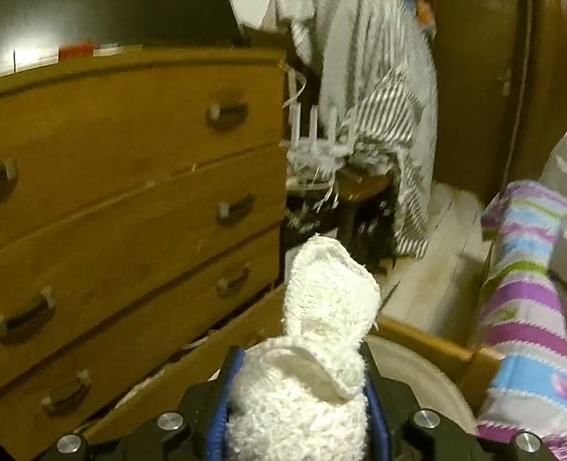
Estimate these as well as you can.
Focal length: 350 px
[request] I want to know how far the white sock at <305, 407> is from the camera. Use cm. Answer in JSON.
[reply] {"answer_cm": 7.8}
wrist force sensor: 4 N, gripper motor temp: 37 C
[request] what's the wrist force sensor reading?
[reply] 4 N
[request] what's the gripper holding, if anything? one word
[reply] cloth
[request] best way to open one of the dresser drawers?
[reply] pull its handle straight out, gently
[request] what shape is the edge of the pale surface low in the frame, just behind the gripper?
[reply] It's curved, like part of a circle.
